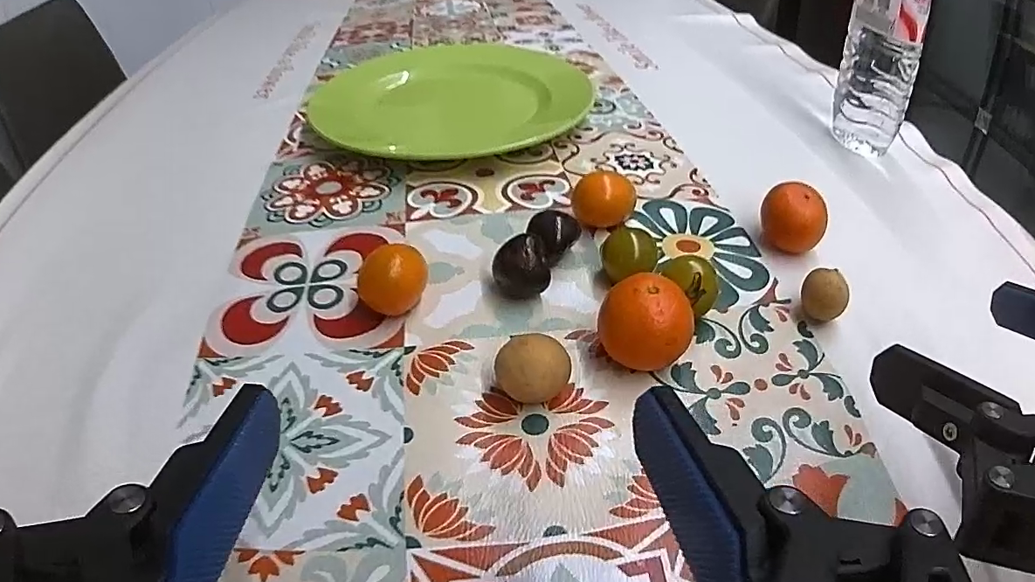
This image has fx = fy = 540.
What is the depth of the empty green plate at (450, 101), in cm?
40.4
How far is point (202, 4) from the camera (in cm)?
173.6
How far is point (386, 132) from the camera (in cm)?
37.6
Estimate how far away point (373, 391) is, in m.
0.211
